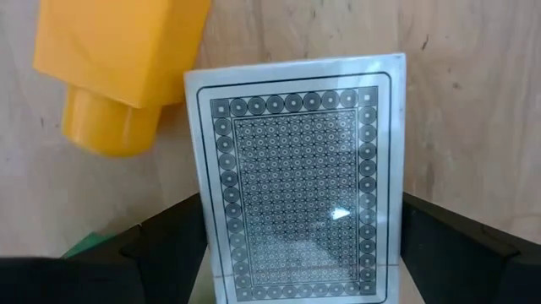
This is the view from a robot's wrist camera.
**Question:** Looking at this photo, what's the depth of the card deck at 301,176? Measure in cm.
**Answer:** 8.7

**Question:** Is the surface at 14,229 more distant from the camera than 5.7 cm?
**Answer:** Yes

**Question:** Could you check if the surface at 13,241 is closer to the camera than 30 cm?
**Answer:** Yes

**Question:** What is the distance between the camera and the surface at 216,44? Measure in cm.
**Answer:** 9.5

